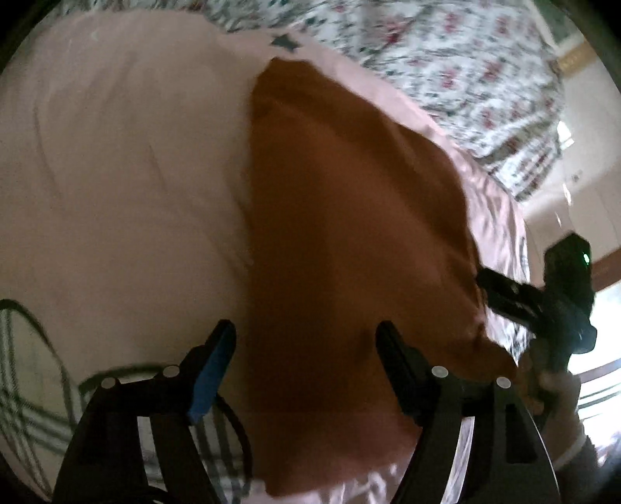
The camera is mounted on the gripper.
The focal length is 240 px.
Question: What's the distance to the spot at 447,240 from the camera position? Tell me briefly.
Answer: Estimated at 0.188 m.

Question: What's the distance to the spot at 238,220 from the camera position? Tell me briefly.
Answer: Estimated at 0.133 m.

Question: What's the distance to the spot at 150,386 from the camera position? Tell me briefly.
Answer: Estimated at 0.062 m.

Question: What's the distance to the spot at 416,90 from the camera position? Tell me briefly.
Answer: Estimated at 0.291 m.

